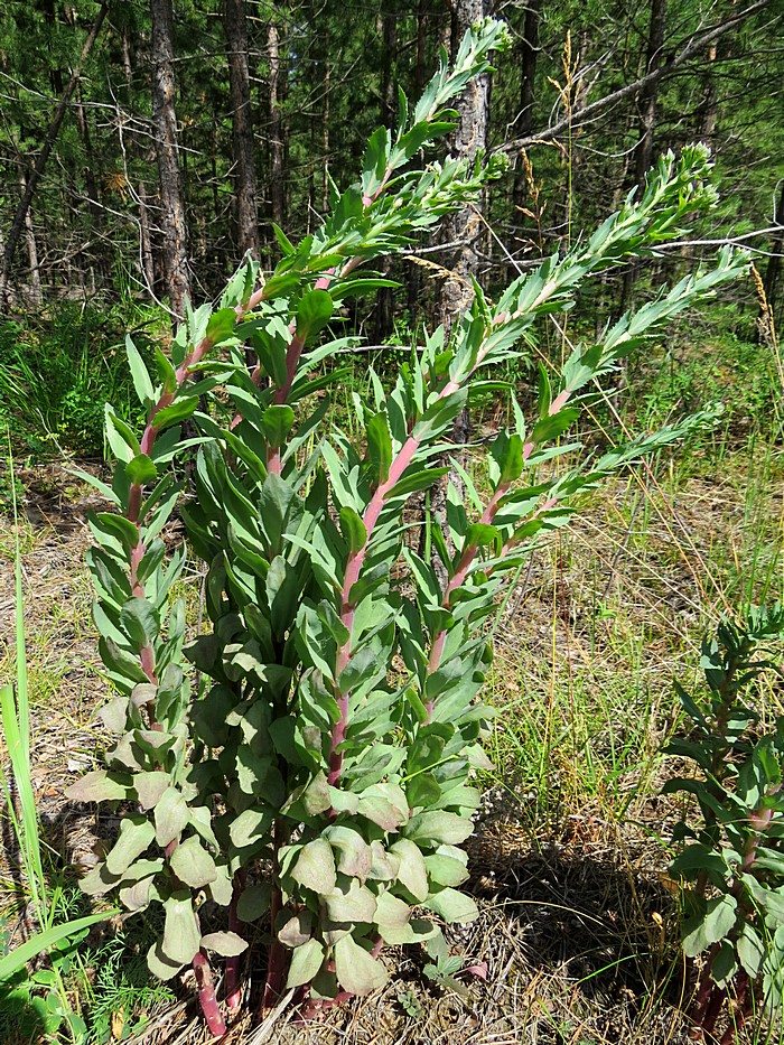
I'm about to grab the green leaf near (180,929). How wide is it? [centimetres] Number only. 1.9
Give an estimate of the distance between the thick stem near (351,604) and the green leaf near (180,929). [centimetres] Number only. 21.7
Could you estimate how far the thick stem near (351,604) is from the camera? [centimetres] Number only. 42.7
